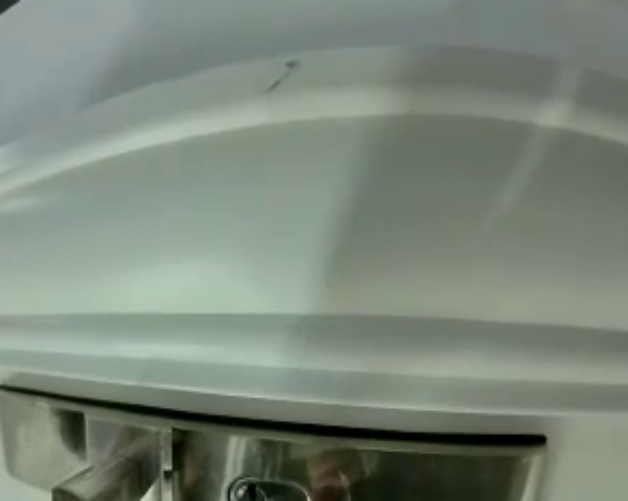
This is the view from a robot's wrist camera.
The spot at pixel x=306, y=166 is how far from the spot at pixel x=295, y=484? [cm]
13.4 cm

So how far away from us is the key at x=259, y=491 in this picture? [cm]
12.2 cm

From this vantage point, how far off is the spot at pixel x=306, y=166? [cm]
11.9 cm

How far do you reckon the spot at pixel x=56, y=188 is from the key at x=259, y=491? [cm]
17.3 cm

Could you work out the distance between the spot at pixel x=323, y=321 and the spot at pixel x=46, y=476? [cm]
20.4 cm

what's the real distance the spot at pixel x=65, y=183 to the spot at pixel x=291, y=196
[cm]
10.0 cm

